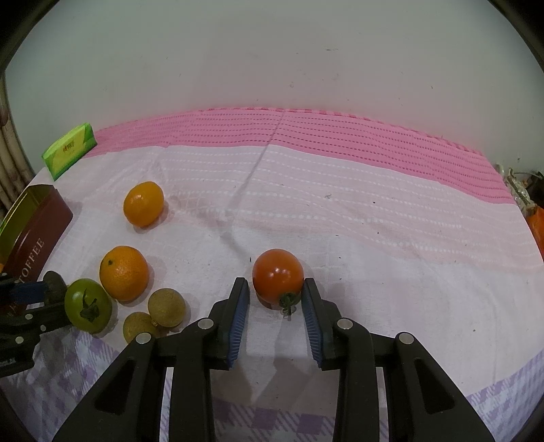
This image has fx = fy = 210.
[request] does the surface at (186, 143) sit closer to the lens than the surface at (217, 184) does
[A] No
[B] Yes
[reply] A
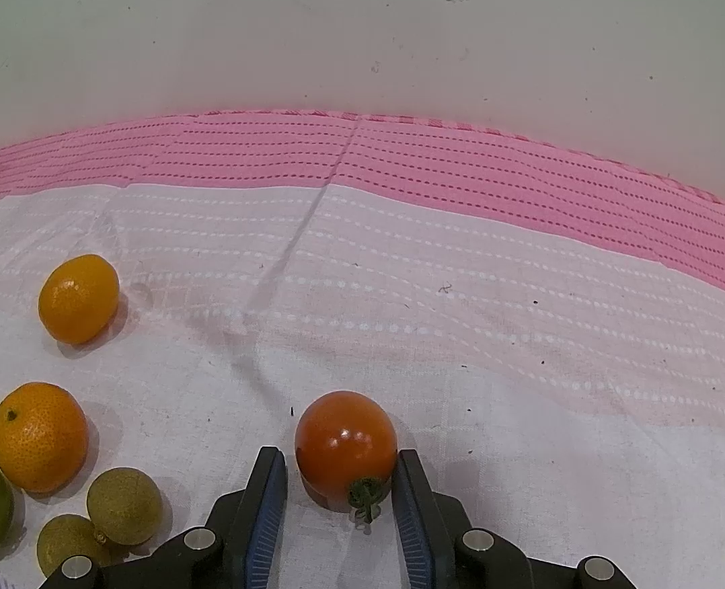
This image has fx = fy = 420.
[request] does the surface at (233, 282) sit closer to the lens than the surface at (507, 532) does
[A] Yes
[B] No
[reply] B
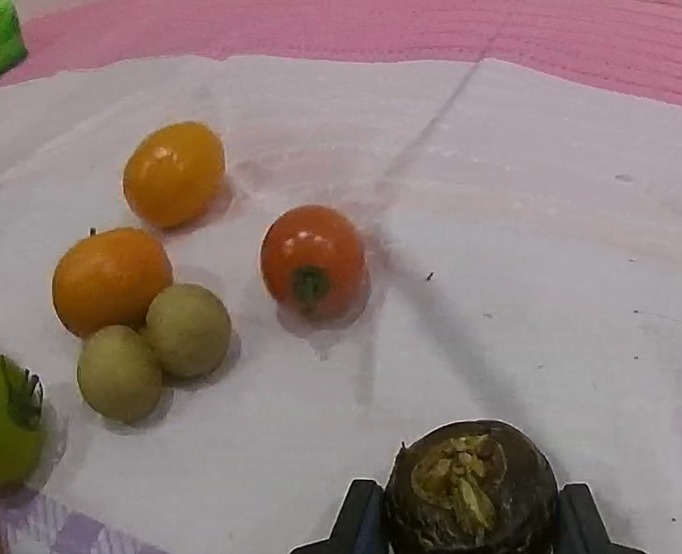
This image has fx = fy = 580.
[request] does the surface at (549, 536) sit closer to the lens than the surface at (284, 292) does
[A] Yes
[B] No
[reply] A
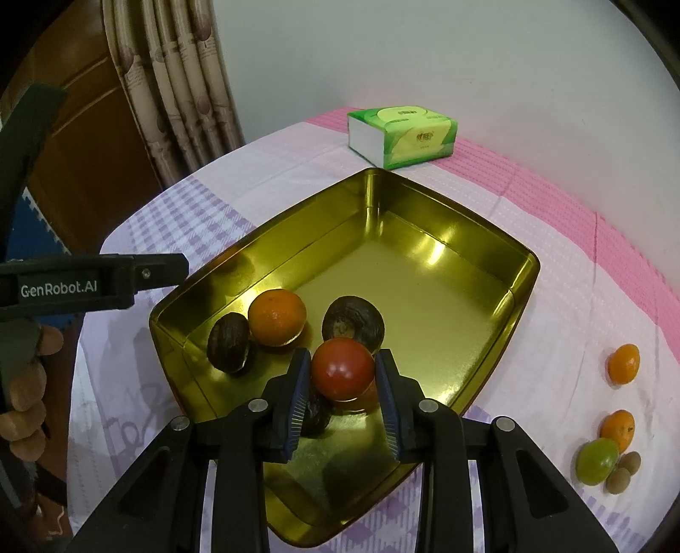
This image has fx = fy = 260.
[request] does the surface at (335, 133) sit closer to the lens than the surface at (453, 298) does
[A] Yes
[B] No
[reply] B
